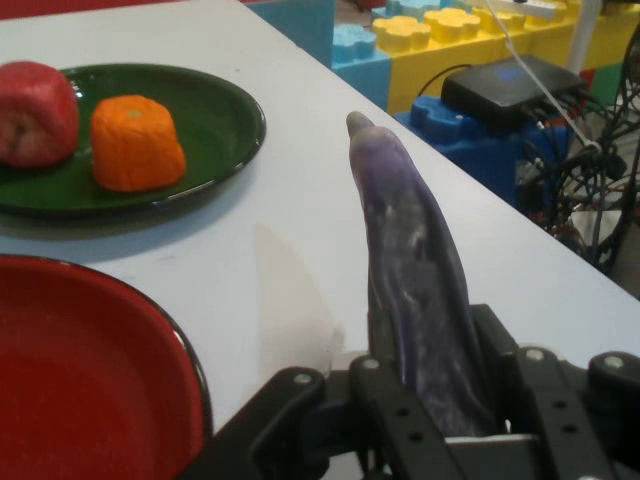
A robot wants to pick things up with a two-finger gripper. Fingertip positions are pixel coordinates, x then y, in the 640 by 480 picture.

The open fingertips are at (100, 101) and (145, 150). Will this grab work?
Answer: No

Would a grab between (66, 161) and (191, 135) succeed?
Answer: Yes

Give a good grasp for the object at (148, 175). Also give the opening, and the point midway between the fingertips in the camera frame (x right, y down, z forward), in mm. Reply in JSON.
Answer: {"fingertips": [[75, 158], [197, 146]], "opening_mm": 80, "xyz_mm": [-126, -60, 418]}

